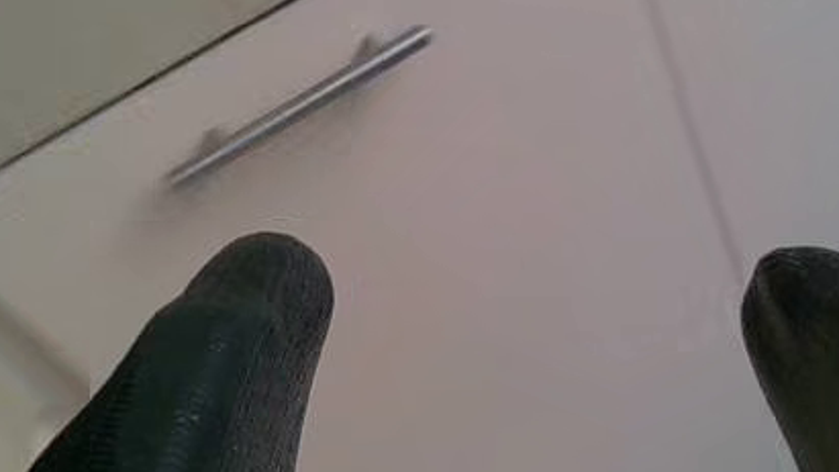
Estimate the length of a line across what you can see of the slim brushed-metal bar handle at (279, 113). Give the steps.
Physical span ≈ 15.3 cm
Endpoints: (165, 179), (425, 29)
Span in the image = √((425 − 165)² + (179 − 29)²) = 300 px
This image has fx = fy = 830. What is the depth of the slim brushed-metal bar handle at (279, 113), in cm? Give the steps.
Distance from the camera = focal length × physical span / span in the image = 830 × 15.3 / 300 = 42.3 cm
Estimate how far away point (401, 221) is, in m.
0.492
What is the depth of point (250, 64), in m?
0.420
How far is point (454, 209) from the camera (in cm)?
50.2
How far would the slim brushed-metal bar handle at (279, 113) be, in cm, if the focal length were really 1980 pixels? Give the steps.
Distance from the camera = focal length × physical span / span in the image = 1980 × 15.3 / 300 = 101.0 cm
